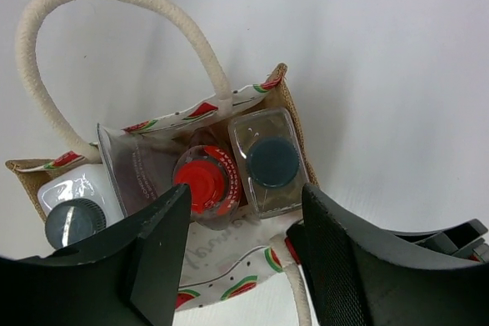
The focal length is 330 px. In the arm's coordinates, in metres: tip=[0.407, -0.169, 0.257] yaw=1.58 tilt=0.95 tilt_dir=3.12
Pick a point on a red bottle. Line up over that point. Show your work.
Red bottle: pixel (202, 185)
Going straight down, the gripper lands at: (240, 186)
Offset right in the picture ≈ -0.023 m
Offset up in the picture ≈ 0.001 m
Picture right, in the arm's axes = (cos(yaw), sin(yaw)) = (cos(1.58), sin(1.58)) = (-0.009, 1.000)
Picture up, in the arm's axes = (-sin(yaw), cos(yaw)) = (-1.000, -0.009)
Move = offset right × picture right + offset up × picture up = -0.023 × (-0.009, 1.000) + 0.001 × (-1.000, -0.009) = (-0.001, -0.023) m
Goal = tip + move = (0.407, -0.169) + (-0.001, -0.023) = (0.406, -0.192) m
Length of the move = √((-0.001)² + (-0.023)²) = 0.023 m
Lined up before the move (within 0.02 m)? 0.023 ≥ 0.02, so no
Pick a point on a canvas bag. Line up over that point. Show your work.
Canvas bag: pixel (286, 101)
Going straight down, the gripper lands at: (240, 186)
Offset right in the picture ≈ 0.033 m
Offset up in the picture ≈ 0.061 m
Picture right, in the arm's axes = (cos(yaw), sin(yaw)) = (cos(1.58), sin(1.58)) = (-0.009, 1.000)
Picture up, in the arm's axes = (-sin(yaw), cos(yaw)) = (-1.000, -0.009)
Move = offset right × picture right + offset up × picture up = 0.033 × (-0.009, 1.000) + 0.061 × (-1.000, -0.009) = (-0.061, 0.032) m
Goal = tip + move = (0.407, -0.169) + (-0.061, 0.032) = (0.346, -0.137) m
Length of the move = √((-0.061)² + 0.032²) = 0.069 m
Lined up before the move (within 0.02 m)? 0.069 ≥ 0.02, so no
